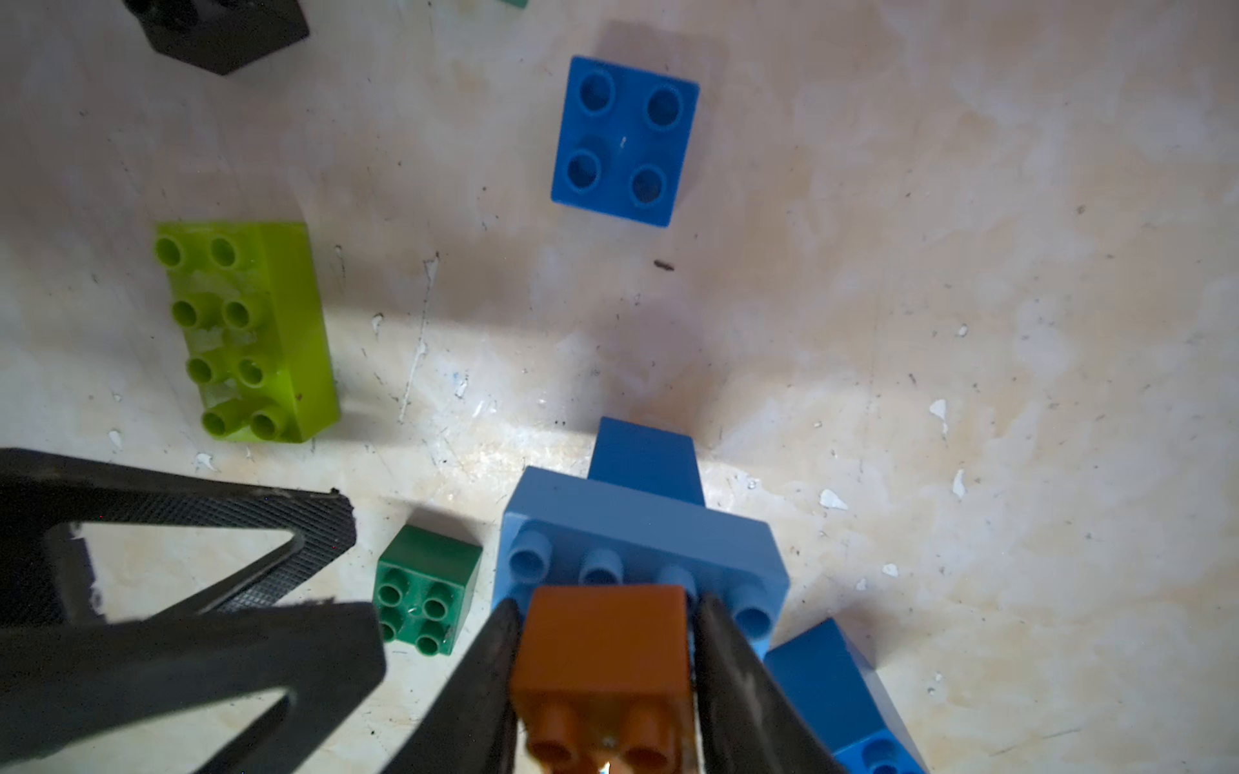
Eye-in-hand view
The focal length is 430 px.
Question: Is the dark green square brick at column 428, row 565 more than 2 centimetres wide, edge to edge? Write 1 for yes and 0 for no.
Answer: 1

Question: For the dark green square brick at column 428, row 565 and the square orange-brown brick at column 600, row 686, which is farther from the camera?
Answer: The dark green square brick

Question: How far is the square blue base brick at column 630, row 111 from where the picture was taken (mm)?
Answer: 106 millimetres

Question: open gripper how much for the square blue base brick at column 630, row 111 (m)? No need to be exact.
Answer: 0.03 metres

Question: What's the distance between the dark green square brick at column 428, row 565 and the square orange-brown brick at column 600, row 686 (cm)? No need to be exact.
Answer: 10 centimetres

